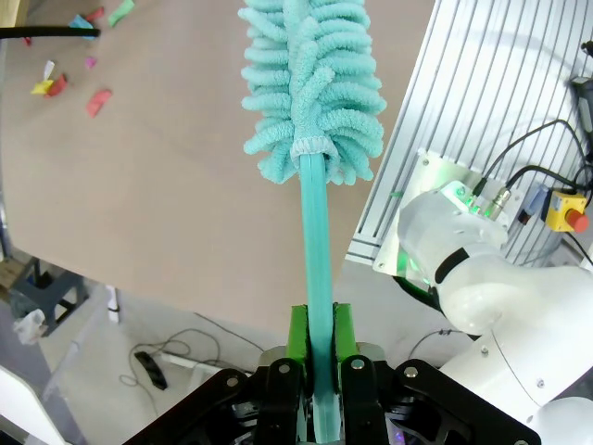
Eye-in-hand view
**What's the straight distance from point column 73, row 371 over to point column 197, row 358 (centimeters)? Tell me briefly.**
About 127.2 centimetres apart.

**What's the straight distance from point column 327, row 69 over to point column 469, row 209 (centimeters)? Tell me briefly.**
Roughly 44.0 centimetres.

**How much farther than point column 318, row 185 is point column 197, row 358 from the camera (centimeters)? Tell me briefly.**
By about 169.3 centimetres.

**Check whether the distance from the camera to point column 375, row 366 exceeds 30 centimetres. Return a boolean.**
False

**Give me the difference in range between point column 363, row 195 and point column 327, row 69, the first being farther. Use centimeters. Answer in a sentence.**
I'd say 30.5 centimetres.

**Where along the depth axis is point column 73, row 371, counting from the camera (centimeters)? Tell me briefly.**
Maybe 206.6 centimetres.

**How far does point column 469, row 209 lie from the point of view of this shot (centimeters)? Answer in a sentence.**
Its depth is about 47.8 centimetres.

